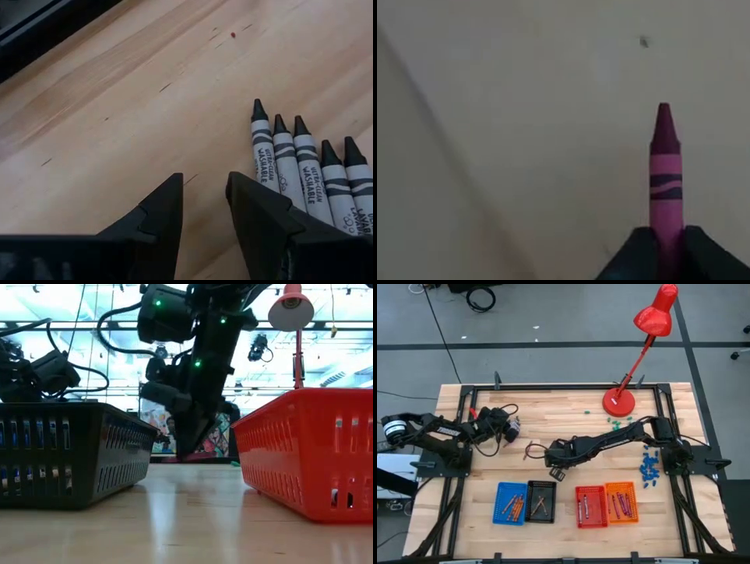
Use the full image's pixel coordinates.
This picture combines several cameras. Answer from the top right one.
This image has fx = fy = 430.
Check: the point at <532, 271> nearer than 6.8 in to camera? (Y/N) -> Y.
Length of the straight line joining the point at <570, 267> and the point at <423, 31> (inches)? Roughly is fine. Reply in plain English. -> About 3 in.
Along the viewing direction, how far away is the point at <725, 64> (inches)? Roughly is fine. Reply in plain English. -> 5 in or so.
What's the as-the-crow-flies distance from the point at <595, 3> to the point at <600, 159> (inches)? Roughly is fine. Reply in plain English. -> roughly 2 in
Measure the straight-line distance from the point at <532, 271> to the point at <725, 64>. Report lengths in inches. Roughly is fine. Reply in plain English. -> Straight line: 3 in.
